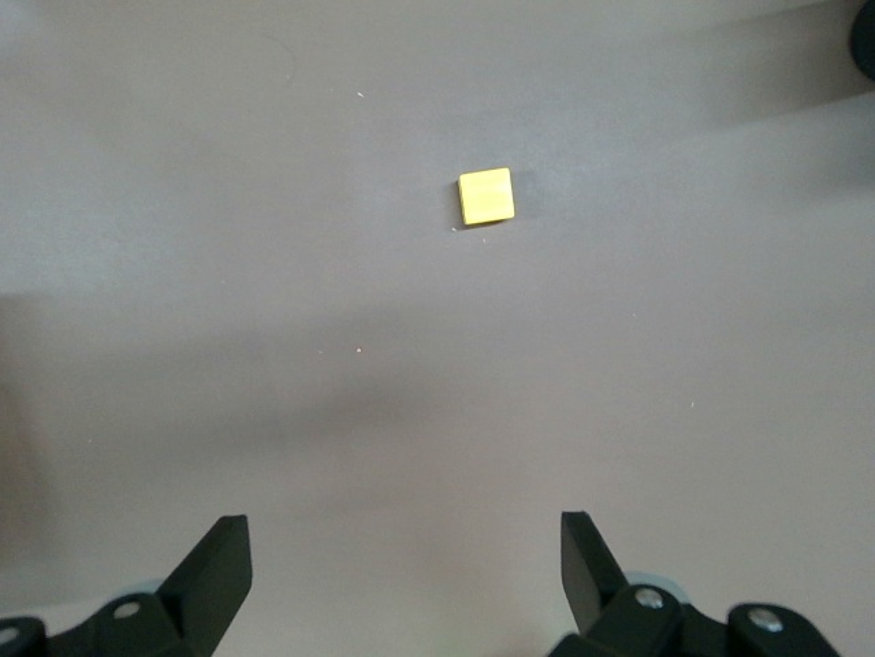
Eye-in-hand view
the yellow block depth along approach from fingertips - 15.3 inches
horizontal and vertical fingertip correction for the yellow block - 2.3 inches to the right and 6.1 inches up
